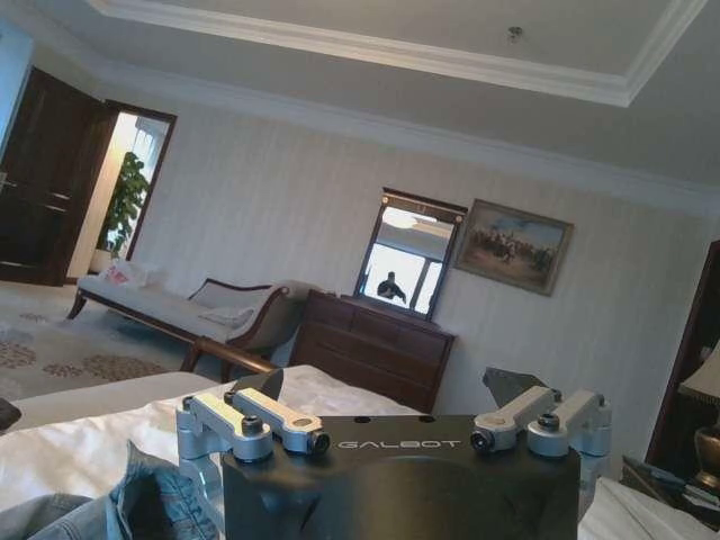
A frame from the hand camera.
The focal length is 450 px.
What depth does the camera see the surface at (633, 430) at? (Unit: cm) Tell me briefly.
In this image, the depth of the surface at (633, 430) is roughly 334.3 centimetres.

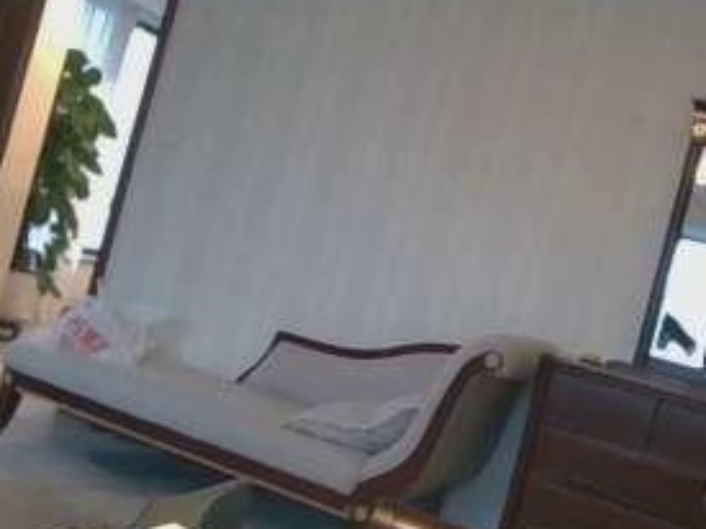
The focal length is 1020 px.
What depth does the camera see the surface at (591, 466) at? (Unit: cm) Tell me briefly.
In this image, the depth of the surface at (591, 466) is roughly 326.9 centimetres.

